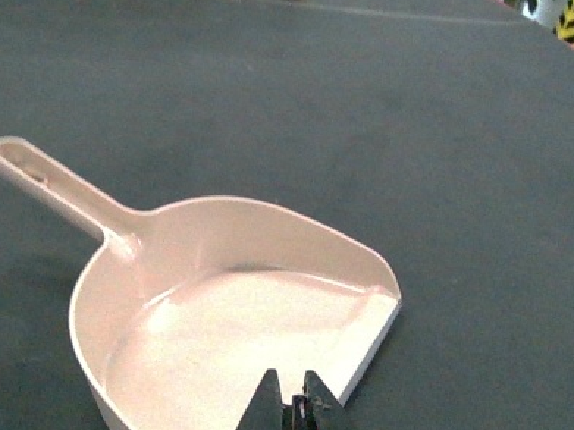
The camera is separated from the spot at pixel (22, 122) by 678 millimeters.
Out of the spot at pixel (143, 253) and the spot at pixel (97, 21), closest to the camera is the spot at pixel (143, 253).
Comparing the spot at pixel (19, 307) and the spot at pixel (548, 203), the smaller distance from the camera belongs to the spot at pixel (19, 307).
